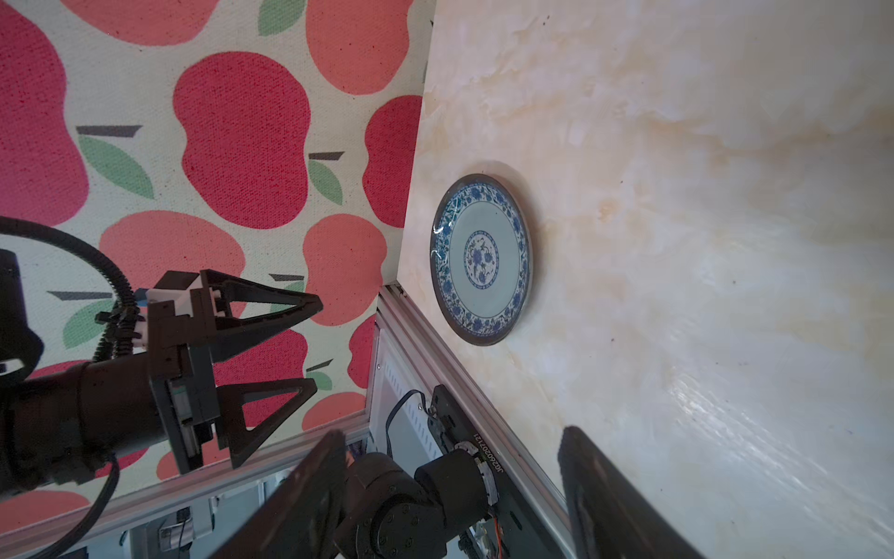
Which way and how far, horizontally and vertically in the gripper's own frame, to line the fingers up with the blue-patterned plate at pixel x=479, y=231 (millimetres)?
Go 32 mm to the right and 22 mm down.
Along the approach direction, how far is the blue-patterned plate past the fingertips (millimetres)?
Close to 229 mm.
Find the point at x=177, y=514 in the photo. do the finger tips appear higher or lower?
In the photo, the finger tips appear higher than the point at x=177, y=514.
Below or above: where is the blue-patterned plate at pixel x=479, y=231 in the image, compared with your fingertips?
In the image, the blue-patterned plate at pixel x=479, y=231 is above the fingertips.
